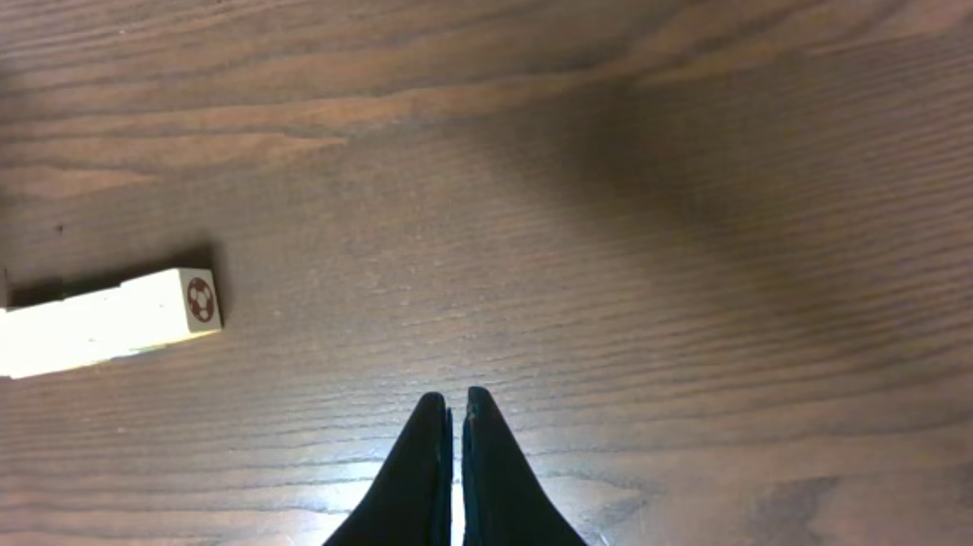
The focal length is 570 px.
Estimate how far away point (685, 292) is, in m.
0.247
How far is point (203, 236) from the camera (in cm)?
28.3
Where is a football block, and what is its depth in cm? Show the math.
Pixel: (94, 328)
Edges: (76, 298), (91, 363)
Size in pixels = √((91 − 76)² + (363 − 298)²) = 67 px
Actual size ≈ 3.1 cm
Depth = focal length × actual size ÷ size in pixels = 570 × 3.1 ÷ 67 = 26.4 cm
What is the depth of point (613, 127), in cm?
26.0
